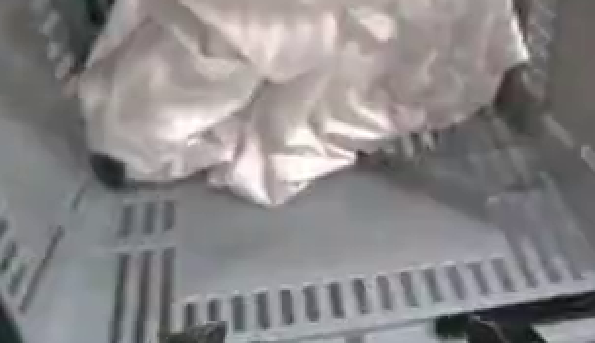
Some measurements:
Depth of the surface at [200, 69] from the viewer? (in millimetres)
The surface at [200, 69] sits about 456 millimetres away.
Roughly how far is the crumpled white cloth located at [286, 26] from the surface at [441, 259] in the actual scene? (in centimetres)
About 19.3 centimetres apart.
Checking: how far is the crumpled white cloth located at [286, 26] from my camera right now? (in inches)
I'd say 17.4 inches.
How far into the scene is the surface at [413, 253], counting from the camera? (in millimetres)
455 millimetres or so.
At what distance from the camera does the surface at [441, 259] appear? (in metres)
Roughly 0.449 metres.
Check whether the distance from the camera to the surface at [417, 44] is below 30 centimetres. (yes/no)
No
